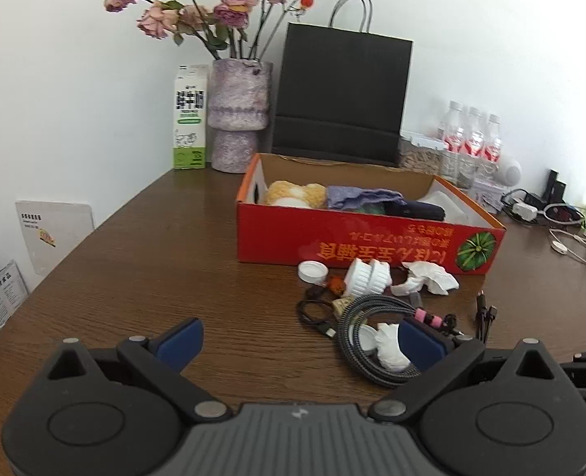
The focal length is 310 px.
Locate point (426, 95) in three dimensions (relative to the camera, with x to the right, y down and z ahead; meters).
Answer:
(0.318, -0.345, 0.630)

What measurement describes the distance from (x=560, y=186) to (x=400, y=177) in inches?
24.07

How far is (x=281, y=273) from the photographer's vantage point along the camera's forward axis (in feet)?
1.07

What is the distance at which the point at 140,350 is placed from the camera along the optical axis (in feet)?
0.27

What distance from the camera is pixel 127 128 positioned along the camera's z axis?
692 mm

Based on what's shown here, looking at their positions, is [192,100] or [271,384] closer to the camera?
[271,384]

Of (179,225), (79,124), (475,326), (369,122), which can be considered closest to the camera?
(475,326)

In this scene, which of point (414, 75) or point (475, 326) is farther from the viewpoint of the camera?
point (414, 75)

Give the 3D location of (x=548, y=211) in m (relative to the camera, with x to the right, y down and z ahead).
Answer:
(0.727, -0.082, 0.645)

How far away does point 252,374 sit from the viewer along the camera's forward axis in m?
0.21

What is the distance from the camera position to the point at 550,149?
0.64 meters

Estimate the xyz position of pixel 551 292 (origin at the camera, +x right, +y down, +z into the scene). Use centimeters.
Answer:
(37.8, 7.8, 32.4)

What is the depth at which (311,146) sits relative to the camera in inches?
23.58

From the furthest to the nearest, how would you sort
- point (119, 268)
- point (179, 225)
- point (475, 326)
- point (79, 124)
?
point (79, 124)
point (179, 225)
point (119, 268)
point (475, 326)

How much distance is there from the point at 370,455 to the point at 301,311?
22.5 centimetres

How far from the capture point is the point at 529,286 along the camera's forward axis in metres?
0.34

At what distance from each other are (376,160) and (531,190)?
1.832 feet

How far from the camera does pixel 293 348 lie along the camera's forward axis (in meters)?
0.23

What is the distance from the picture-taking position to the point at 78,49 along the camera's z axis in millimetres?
577

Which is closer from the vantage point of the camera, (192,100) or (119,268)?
(119,268)

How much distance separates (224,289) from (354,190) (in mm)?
197

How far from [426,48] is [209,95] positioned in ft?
1.69

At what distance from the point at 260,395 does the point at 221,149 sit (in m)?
0.53
